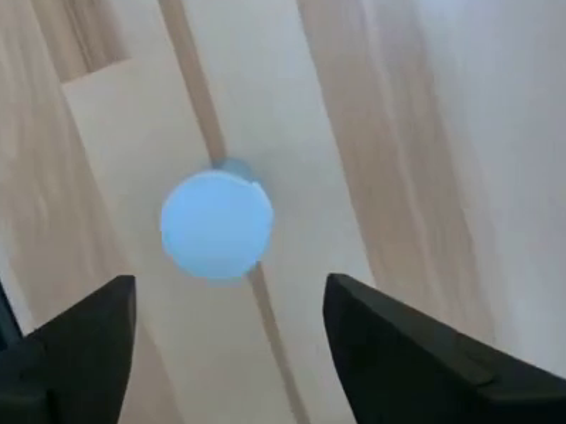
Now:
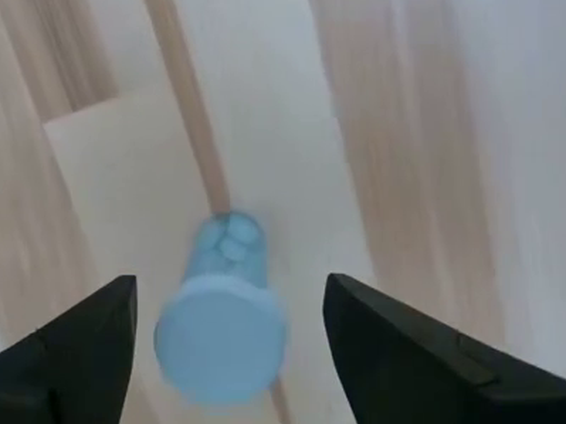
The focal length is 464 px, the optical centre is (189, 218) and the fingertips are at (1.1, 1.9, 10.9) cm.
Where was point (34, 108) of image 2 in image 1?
[53, 69]
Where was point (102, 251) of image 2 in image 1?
[114, 201]
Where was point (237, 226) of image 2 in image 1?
[233, 167]
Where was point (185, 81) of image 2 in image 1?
[185, 45]
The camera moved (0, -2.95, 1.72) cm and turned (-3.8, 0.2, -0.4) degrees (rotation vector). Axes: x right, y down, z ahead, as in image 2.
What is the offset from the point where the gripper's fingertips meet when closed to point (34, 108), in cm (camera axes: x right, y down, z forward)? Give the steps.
Match in image 1: (53, 69)
Lens distortion: small
Corrected for the turn = (53, 69) rotated by (3.8, -0.2, 0.4) degrees = (49, 33)
Shift in y = 33 - 108 = -75 px
Pixels from centre = 33 - 218 = -185 px
Depth = (focal length * move down - pixels from centre * move ahead) / shift = (464 * (-2.95) - (-185) * 1.72) / (-75) = (-1368.8 - (-318.2)) / (-75) = -1050.6 / (-75) = 14.0 cm
Right of the camera = (x - centre x) * depth / focal length = (34 - 189) * 14.0 / 464 = -4.7 cm
Down from the camera = (y - centre y) * depth / focal length = (108 - 218) * 14.0 / 464 = -3.3 cm
Offset = (right, down, depth) - fingertips = (-4.7, -3.3, 14.0) - (1.1, 1.9, 10.9) = (-5.8, -5.2, 3.1) cm
Between the fingers? no
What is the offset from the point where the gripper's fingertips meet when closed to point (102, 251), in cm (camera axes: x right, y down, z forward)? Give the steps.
Match in image 1: (114, 201)
Lens distortion: small
Corrected for the turn = (114, 201) rotated by (3.8, -0.2, 0.4) degrees = (112, 170)
Shift in y = 170 - 251 = -81 px
Pixels from centre = 170 - 218 = -48 px
Depth = (focal length * move down - pixels from centre * move ahead) / shift = (464 * (-2.95) - (-48) * 1.72) / (-81) = (-1368.8 - (-82.56)) / (-81) = -1286.24 / (-81) = 15.9 cm
Right of the camera = (x - centre x) * depth / focal length = (102 - 189) * 15.9 / 464 = -3.0 cm
Down from the camera = (y - centre y) * depth / focal length = (251 - 218) * 15.9 / 464 = 1.1 cm
Offset = (right, down, depth) - fingertips = (-3.0, 1.1, 15.9) - (1.1, 1.9, 10.9) = (-4.1, -0.8, 5.0) cm
Between the fingers? no
